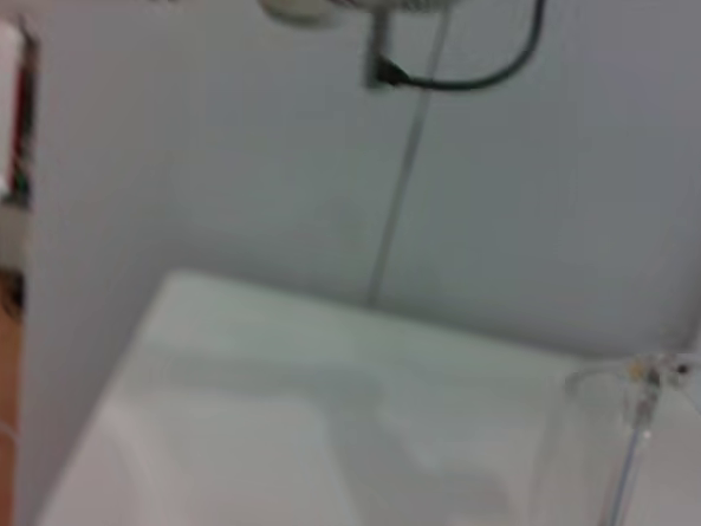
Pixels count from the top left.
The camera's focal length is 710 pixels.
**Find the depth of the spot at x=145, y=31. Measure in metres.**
About 0.568 metres.

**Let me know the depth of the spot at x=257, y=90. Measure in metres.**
About 0.591 metres.

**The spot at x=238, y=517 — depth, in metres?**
About 0.414 metres.

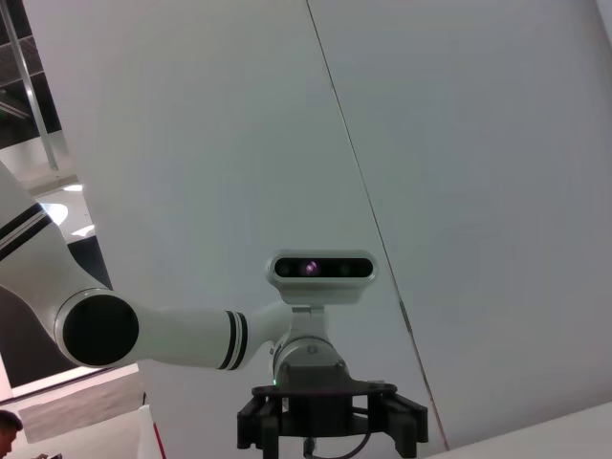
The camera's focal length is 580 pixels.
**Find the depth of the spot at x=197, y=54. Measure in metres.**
About 0.740 metres.

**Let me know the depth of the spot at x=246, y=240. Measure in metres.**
About 0.737 metres.

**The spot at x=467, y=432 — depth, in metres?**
About 0.735 metres.

